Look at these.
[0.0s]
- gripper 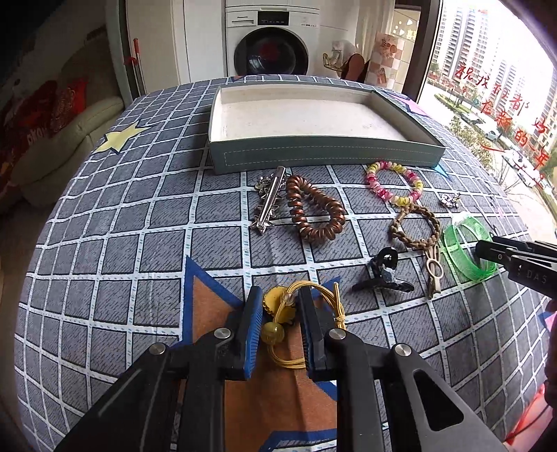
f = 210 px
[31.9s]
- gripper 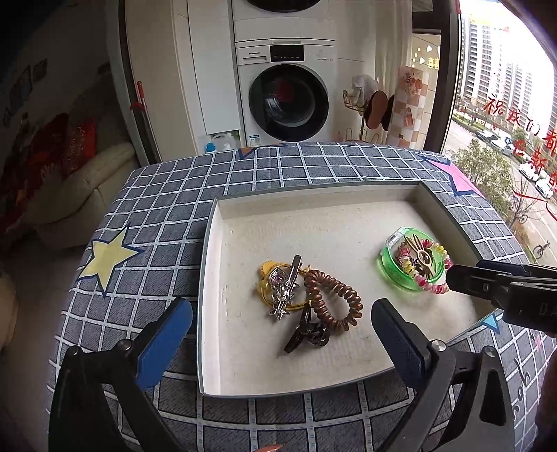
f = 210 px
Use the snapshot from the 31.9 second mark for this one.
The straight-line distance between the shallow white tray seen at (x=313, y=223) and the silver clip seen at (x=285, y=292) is 10.4 centimetres.
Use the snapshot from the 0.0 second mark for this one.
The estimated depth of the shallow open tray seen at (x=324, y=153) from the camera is 19.5 centimetres.
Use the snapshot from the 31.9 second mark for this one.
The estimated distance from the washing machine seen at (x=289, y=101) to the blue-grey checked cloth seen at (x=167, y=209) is 108.8 centimetres.
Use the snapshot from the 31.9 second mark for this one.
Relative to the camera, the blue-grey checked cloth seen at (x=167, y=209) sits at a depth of 29.8 centimetres.
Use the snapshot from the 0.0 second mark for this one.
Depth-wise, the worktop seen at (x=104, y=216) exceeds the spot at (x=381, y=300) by 3.1 centimetres.
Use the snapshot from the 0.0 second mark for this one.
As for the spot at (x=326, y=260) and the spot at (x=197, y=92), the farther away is the spot at (x=197, y=92).
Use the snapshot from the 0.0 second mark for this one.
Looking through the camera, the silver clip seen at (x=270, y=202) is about 16.5 centimetres away.
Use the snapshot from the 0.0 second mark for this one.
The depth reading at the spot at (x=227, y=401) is 9.1 centimetres.
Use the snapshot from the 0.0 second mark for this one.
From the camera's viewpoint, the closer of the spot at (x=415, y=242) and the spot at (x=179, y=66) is the spot at (x=415, y=242).
